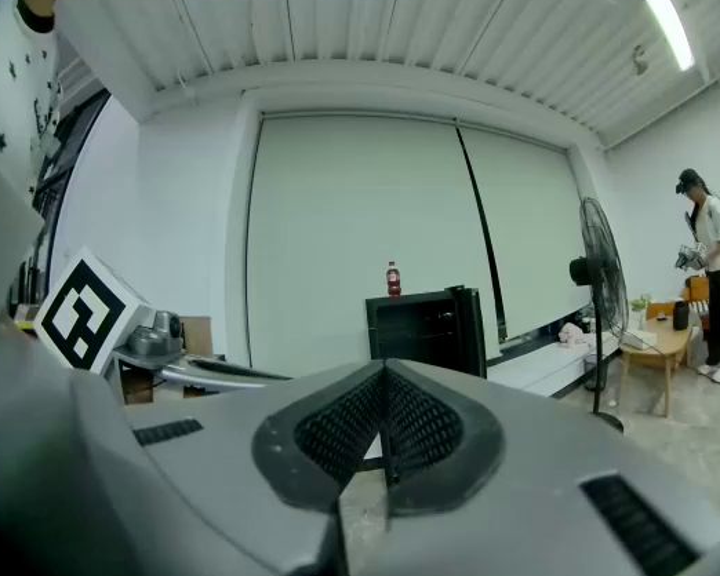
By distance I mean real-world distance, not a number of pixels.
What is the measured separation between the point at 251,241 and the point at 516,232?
6.865 feet

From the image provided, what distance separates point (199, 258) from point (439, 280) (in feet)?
5.153

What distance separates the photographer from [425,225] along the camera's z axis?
4.593 ft

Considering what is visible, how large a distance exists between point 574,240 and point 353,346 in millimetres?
2496

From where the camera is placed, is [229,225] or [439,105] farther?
[439,105]

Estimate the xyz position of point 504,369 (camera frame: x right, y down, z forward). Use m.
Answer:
(1.111, 0.680, 1.386)

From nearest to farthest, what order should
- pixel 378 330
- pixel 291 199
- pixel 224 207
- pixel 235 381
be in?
1. pixel 235 381
2. pixel 378 330
3. pixel 224 207
4. pixel 291 199

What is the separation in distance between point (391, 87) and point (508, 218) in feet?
5.037

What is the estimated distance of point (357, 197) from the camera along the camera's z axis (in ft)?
4.555

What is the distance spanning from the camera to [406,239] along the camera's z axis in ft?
4.530

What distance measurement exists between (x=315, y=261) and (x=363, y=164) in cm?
82.9

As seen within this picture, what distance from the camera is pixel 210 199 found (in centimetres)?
115.3

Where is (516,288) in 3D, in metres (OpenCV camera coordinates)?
(1.251, 0.034, 1.412)

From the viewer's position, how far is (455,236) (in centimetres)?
141.1

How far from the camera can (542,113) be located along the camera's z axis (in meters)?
1.353

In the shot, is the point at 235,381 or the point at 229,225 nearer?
the point at 235,381

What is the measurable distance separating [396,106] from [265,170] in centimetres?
126.9

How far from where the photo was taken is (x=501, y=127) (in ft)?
5.021

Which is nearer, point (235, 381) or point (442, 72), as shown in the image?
point (235, 381)

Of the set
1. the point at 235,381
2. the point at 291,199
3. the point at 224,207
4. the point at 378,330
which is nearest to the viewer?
the point at 235,381

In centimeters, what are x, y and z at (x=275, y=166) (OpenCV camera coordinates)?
(-66.6, -90.6, 137.9)

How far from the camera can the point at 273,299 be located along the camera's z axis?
50.95 inches

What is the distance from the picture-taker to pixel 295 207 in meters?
1.356
